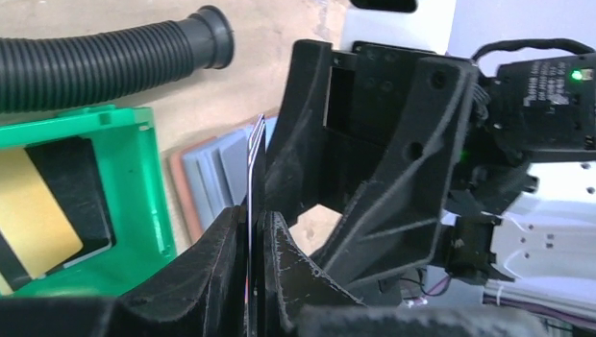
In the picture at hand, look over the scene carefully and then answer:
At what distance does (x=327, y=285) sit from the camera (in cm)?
8.1

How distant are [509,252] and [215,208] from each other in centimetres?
35.7

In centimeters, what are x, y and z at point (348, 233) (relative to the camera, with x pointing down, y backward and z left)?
(2.7, -17.8, -2.1)

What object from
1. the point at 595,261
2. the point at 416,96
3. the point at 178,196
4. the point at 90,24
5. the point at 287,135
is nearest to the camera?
the point at 416,96

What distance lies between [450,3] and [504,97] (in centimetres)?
6.7

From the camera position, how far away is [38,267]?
0.274m

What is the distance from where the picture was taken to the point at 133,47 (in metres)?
0.275

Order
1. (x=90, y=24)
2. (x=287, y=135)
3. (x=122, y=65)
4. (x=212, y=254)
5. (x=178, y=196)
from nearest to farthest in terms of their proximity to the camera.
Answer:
1. (x=212, y=254)
2. (x=287, y=135)
3. (x=122, y=65)
4. (x=90, y=24)
5. (x=178, y=196)

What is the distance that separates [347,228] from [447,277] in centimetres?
47.2

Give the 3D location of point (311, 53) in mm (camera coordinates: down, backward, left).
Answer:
(-62, -219, -7)

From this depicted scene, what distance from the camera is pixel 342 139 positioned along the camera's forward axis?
0.228 metres

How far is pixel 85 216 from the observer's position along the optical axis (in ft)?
0.964

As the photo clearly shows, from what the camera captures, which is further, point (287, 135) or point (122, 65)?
point (122, 65)

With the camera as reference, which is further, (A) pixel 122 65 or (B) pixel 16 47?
(A) pixel 122 65

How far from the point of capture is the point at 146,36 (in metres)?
0.284

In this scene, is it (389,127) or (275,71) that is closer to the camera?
(389,127)

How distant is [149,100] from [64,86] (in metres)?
0.089

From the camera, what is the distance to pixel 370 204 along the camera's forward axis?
0.596 feet

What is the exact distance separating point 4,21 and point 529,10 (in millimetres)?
740

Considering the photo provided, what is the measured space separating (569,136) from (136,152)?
0.264 meters

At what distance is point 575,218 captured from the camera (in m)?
0.332

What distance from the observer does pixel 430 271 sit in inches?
23.72

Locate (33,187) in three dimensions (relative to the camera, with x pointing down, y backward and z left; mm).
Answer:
(13, -267, 178)
